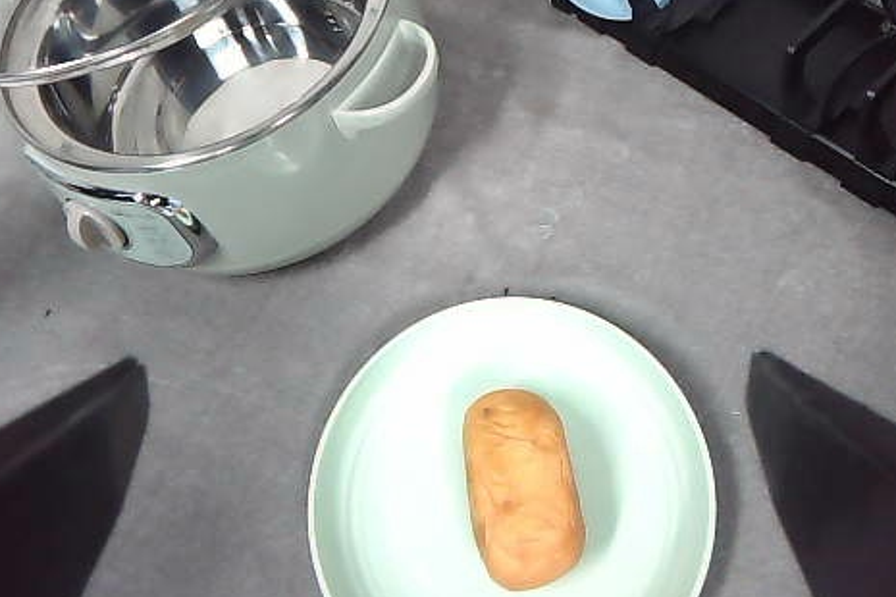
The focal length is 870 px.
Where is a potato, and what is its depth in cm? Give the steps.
Position in the image: (528, 522)
Edges: (471, 498), (573, 478)
Apparent span = sqrt((573 - 471)^2 + (498 - 478)^2) = 104 px
True span ≈ 4.8 cm
Depth = focal length * true span / apparent span = 870 * 4.8 / 104 = 40.2 cm
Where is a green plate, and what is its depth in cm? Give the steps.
Position in the image: (399, 567)
Edges: (313, 468), (710, 468)
Apparent span = 710 - 313 = 397 px
True span ≈ 19.9 cm
Depth = focal length * true span / apparent span = 870 * 19.9 / 397 = 43.6 cm
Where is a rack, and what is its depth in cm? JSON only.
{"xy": [760, 52], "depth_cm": 56.2}
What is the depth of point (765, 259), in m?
0.494
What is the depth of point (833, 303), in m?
0.473
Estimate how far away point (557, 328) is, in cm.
47.6
